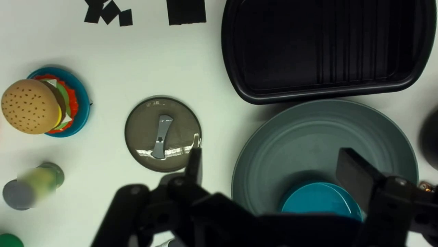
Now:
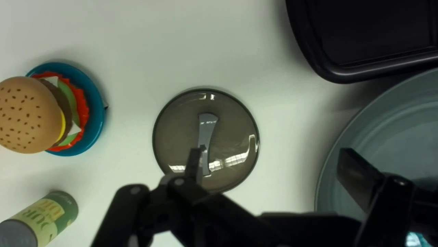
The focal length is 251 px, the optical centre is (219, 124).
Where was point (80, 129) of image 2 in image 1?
[70, 119]
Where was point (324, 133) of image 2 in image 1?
[246, 136]
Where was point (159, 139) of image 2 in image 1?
[129, 130]
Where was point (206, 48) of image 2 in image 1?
[167, 69]
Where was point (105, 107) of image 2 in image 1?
[90, 103]
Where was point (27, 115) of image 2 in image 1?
[35, 108]
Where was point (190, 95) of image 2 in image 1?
[154, 101]
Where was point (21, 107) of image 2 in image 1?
[31, 102]
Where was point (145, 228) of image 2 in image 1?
on the gripper
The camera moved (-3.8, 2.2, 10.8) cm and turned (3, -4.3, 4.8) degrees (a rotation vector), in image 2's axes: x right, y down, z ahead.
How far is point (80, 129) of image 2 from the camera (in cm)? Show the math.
Match in image 1: (70, 119)
Lens distortion: small
Without the rotation = (70, 119) rotated by (-3, 4.3, -4.8) degrees = (95, 143)
Parallax in x = 95 - 80 = 15 px
Pixels from centre = 95 - 219 = -124 px
Depth = (focal length * move right - pixels from centre * move ahead) / parallax = (251 * (-3.8) - (-124) * 10.8) / 15 = (-953.8 - (-1339.2)) / 15 = 385.4 / 15 = 25.7 cm
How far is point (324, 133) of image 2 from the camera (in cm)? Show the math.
Match in image 1: (246, 136)
Lens distortion: small
Without the rotation = (246, 136) rotated by (-3, 4.3, -4.8) degrees = (267, 146)
Parallax in x = 267 - 324 = -57 px
Pixels from centre = 267 - 219 = 48 px
Depth = (focal length * move right - pixels from centre * move ahead) / parallax = (251 * (-3.8) - 48 * 10.8) / (-57) = (-953.8 - 518.4) / (-57) = -1472.2 / (-57) = 25.8 cm
